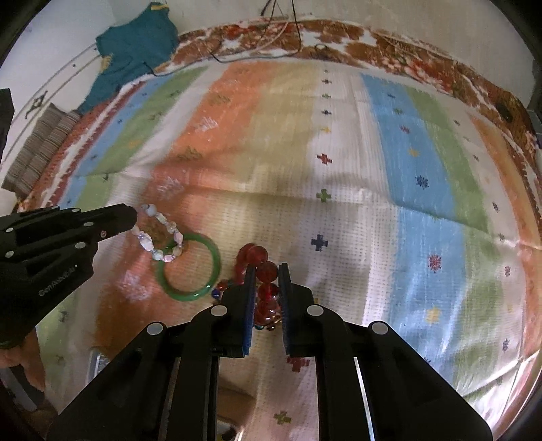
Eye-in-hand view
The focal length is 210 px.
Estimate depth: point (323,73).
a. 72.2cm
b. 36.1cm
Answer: b
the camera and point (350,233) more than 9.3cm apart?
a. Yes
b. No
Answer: a
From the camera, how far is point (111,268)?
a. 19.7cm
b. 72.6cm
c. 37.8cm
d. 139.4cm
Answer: a
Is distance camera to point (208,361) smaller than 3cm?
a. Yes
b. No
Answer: b
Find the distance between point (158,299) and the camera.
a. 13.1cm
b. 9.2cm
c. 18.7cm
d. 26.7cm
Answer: c
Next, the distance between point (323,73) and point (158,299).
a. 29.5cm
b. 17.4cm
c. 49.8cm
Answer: c
